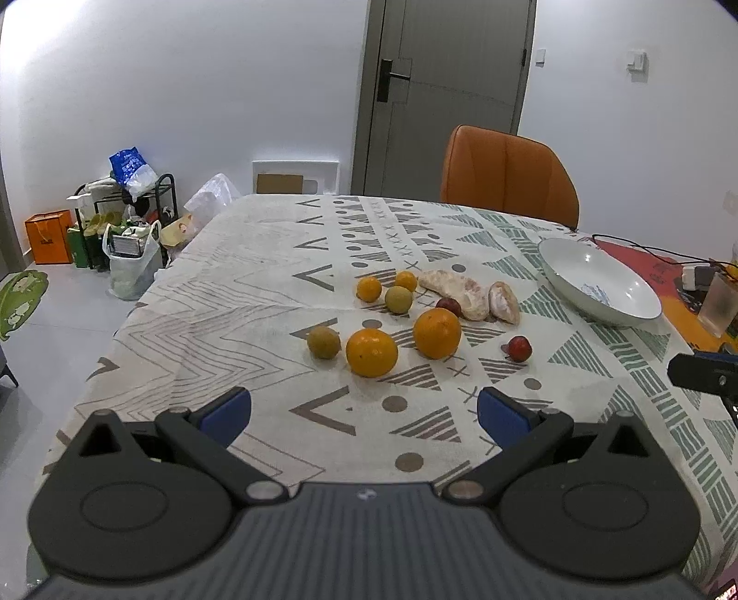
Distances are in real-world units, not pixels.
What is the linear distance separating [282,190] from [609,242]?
4.991ft

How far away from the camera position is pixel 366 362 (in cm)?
24.9

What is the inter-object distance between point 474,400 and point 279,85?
5.691ft

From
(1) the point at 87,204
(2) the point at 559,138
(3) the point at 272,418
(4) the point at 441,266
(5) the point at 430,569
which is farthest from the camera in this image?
(1) the point at 87,204

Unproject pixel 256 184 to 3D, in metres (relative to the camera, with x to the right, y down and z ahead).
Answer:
(-0.575, -0.646, 1.654)

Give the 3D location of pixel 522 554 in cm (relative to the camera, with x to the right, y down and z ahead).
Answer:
(2.5, 3.9, 4.0)

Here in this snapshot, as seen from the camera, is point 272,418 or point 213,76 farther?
point 213,76

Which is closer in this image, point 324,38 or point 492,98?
point 324,38

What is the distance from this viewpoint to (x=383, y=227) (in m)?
0.502

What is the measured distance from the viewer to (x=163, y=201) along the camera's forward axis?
1.610m

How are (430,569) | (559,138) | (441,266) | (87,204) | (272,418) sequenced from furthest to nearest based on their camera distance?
(87,204) > (559,138) > (441,266) > (272,418) > (430,569)

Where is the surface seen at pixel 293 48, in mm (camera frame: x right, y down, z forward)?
(-358, -1275, 1303)

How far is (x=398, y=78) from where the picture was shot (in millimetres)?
1445

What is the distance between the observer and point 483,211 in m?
0.634

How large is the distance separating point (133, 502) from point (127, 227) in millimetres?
1834

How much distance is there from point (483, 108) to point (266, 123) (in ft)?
3.769

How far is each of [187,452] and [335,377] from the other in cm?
18.9

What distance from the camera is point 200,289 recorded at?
327 mm

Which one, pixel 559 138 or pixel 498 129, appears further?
pixel 498 129

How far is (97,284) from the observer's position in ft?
4.970

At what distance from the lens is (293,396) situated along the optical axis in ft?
0.771

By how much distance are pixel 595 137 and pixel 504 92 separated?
0.684 m

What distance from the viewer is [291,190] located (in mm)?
1694
